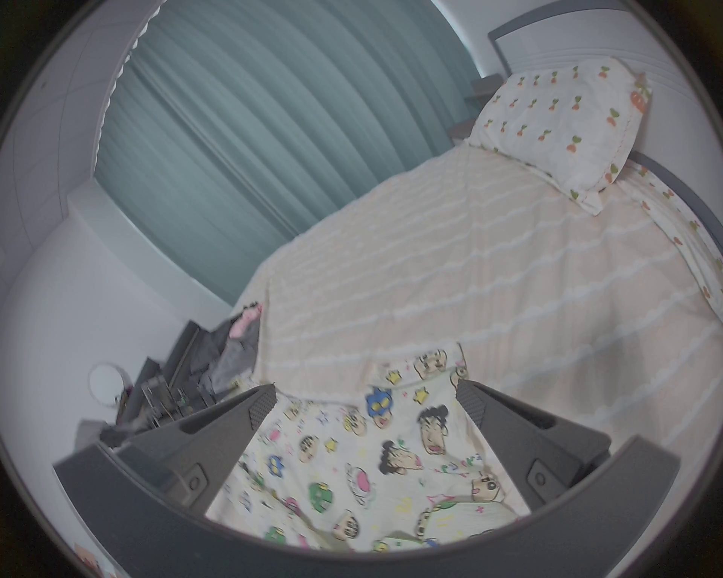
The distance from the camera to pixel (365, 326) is 0.386 metres.
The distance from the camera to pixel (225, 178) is 1.177 metres.
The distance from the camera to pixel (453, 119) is 0.900 metres.
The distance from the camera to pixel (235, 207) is 1.358 metres.
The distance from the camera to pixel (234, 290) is 2.096 metres.
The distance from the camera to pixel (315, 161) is 1.133 metres.
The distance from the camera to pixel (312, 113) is 0.909 metres.
